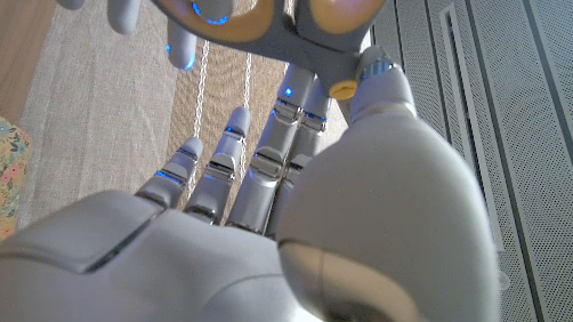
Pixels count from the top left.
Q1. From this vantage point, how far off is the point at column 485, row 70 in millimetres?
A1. 1221

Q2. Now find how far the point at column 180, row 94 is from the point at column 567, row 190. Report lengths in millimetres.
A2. 1312

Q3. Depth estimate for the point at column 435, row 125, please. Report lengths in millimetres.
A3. 1360

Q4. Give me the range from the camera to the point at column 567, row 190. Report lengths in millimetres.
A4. 938

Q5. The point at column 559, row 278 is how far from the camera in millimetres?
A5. 913

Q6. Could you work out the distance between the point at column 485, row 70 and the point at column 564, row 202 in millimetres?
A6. 602

